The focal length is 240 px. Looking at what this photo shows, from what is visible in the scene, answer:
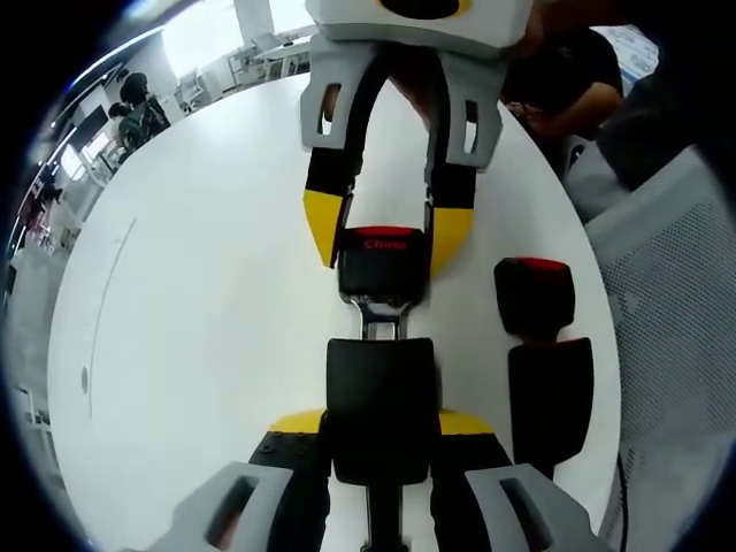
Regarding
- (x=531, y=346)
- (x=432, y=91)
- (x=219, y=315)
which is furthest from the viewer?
(x=219, y=315)

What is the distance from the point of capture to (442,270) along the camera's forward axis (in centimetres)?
15.6

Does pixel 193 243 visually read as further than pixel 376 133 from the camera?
No

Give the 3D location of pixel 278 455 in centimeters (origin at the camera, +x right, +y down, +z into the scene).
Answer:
(-3.3, 5.3, 6.1)

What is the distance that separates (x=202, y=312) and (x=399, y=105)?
12.80 inches

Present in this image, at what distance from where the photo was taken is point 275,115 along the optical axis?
0.261m

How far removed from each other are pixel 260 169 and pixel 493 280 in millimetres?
239

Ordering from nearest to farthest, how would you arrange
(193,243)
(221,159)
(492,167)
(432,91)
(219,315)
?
1. (432,91)
2. (219,315)
3. (193,243)
4. (492,167)
5. (221,159)

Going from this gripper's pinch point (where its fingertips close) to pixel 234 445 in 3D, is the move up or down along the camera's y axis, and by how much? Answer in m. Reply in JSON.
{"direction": "down", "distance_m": 0.041}

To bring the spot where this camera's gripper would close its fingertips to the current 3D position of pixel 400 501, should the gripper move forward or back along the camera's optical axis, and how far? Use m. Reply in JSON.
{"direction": "back", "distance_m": 0.023}

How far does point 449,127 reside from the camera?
0.092 metres

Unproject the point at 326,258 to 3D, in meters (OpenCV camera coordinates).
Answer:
(-0.031, -0.020, 0.140)

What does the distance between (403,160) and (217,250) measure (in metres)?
0.182

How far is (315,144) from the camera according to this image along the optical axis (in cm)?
10.0

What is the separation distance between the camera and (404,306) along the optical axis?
13.6 cm

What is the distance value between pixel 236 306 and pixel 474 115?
0.185 m

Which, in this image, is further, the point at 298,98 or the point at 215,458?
the point at 298,98

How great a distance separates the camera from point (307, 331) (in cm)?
14.3

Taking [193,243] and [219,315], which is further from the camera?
[193,243]

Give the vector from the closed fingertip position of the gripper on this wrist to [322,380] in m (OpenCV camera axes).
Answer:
(-0.036, -0.008, 0.016)

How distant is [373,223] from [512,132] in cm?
24.5

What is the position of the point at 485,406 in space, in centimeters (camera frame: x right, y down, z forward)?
(6.3, 6.7, 12.2)

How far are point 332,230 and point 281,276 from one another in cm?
5.8

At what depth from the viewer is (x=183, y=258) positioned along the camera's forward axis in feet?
0.556

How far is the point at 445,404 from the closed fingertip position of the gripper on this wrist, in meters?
0.036

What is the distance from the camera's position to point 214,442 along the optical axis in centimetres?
11.4

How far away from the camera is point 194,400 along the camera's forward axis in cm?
12.4
